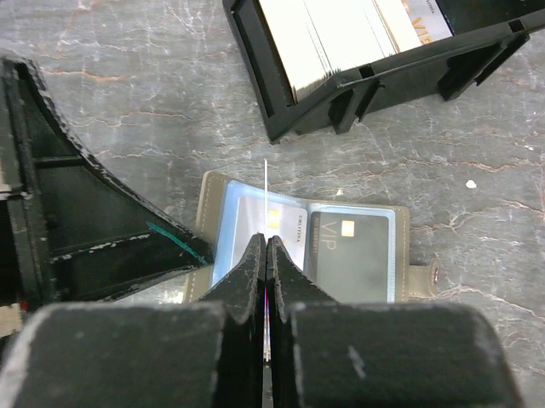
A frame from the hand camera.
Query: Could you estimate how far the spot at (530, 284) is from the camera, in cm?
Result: Around 23.2 centimetres.
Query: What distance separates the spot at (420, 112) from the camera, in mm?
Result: Around 258 millimetres.
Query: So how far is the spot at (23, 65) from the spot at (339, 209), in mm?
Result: Around 194 millimetres.
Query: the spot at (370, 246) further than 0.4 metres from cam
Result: No.
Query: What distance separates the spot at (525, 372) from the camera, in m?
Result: Around 0.222 metres.
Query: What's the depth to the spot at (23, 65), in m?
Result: Around 0.120 metres.
